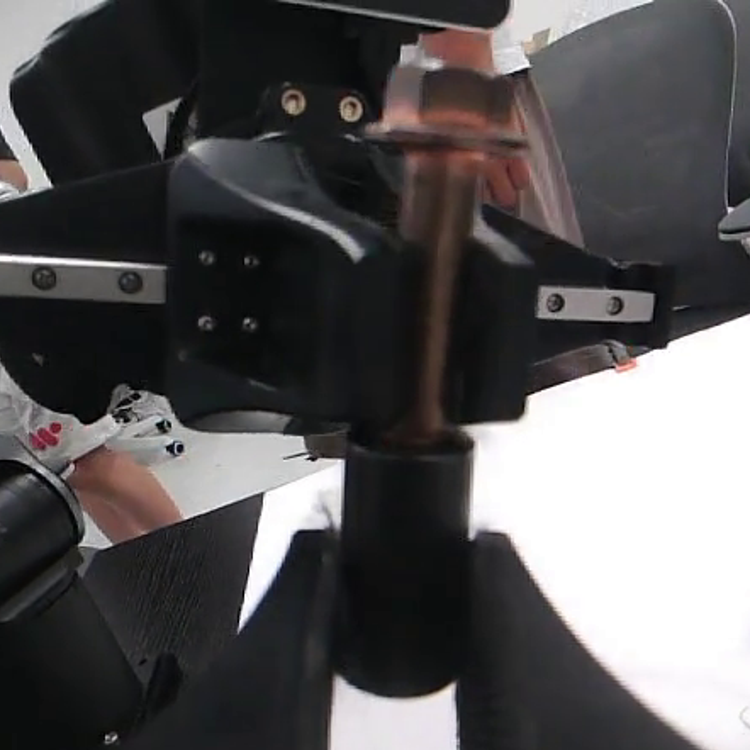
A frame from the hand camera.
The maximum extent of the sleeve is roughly 0.031 meters.
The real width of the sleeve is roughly 0.016 meters.
